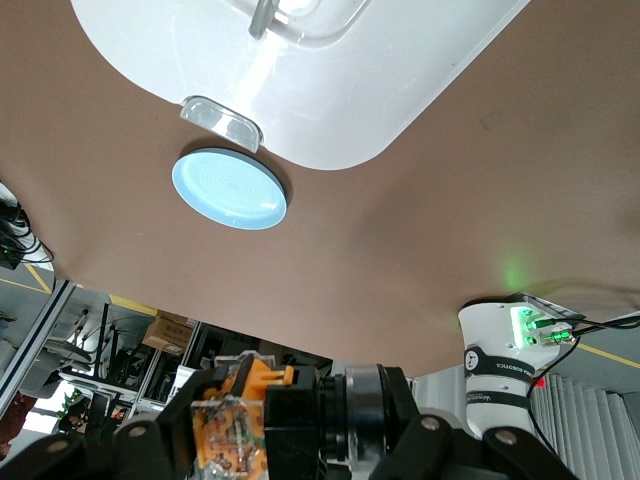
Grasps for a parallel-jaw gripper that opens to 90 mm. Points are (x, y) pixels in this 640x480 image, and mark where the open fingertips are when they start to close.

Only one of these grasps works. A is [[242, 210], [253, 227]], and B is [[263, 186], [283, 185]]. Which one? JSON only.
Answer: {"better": "A", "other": "too_narrow"}

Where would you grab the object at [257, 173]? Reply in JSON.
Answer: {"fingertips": [[252, 188], [296, 184]]}

